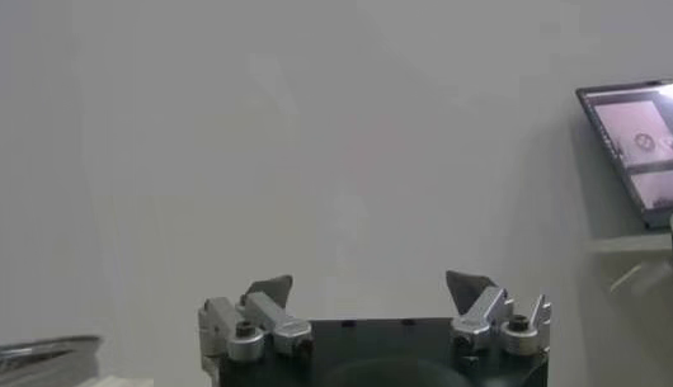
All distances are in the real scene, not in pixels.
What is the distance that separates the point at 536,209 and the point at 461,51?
0.901ft

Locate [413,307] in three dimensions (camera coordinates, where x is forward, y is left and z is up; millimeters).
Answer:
(591, -110, -163)

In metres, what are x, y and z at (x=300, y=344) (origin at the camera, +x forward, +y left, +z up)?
(0.148, 0.013, -0.053)

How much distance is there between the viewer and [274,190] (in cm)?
59.2

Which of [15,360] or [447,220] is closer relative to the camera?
[15,360]

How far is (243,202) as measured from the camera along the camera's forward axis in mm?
587

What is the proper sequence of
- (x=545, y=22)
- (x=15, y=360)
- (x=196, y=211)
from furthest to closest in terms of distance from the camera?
(x=545, y=22) > (x=196, y=211) > (x=15, y=360)

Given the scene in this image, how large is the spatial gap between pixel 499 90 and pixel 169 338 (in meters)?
0.601

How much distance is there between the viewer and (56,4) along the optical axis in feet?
2.005

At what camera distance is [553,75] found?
66.1 centimetres

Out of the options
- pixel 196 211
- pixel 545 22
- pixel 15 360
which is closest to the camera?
pixel 15 360

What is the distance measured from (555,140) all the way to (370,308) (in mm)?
395

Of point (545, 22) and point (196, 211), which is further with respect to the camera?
point (545, 22)

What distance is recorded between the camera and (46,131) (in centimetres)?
59.0

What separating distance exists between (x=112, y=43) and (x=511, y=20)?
610 mm

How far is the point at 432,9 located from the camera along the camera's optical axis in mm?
654

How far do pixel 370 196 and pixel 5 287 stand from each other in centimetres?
49.5

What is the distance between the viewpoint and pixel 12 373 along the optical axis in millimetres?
244

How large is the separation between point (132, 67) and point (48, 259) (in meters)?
0.282

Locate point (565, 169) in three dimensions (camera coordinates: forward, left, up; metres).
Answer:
(0.642, -0.364, 0.038)

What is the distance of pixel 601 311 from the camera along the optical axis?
2.014 ft

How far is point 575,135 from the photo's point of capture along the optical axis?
65.1 centimetres

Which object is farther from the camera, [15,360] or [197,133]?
[197,133]
